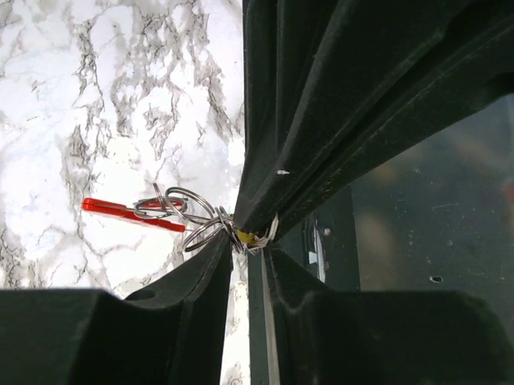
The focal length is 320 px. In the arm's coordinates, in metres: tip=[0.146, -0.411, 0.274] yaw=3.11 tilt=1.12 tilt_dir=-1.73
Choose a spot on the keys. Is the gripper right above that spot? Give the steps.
Keys: at (246, 236)
Spot straight below the gripper: (245, 235)
Gap right in the image ≈ -0.008 m
Gap up in the image ≈ -0.004 m
Image right, in the arm's axes = (cos(yaw), sin(yaw)) = (cos(3.11), sin(3.11)) = (-1.000, 0.032)
Image up, in the arm's axes = (-sin(yaw), cos(yaw)) = (-0.032, -1.000)
Move = gap right * image right + gap up * image up = -0.008 * (-1.000, 0.032) + (-0.004) * (-0.032, -1.000) = (0.008, 0.004) m
Target = tip + move = (0.146, -0.411) + (0.008, 0.004) = (0.154, -0.407) m
Length of the move = sqrt(0.008^2 + 0.004^2) = 0.009 m
Lined up (within 0.02 m)? 0.009 < 0.02, so yes
